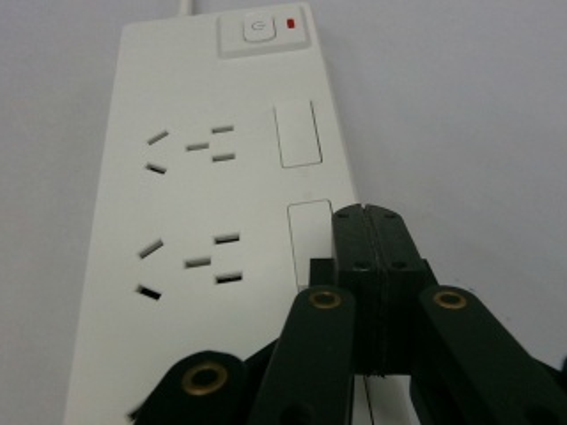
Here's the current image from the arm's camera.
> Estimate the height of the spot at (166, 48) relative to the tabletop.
~24mm
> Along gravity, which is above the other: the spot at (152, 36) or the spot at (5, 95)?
the spot at (152, 36)
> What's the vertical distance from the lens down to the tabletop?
~131mm
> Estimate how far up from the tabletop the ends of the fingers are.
~29mm
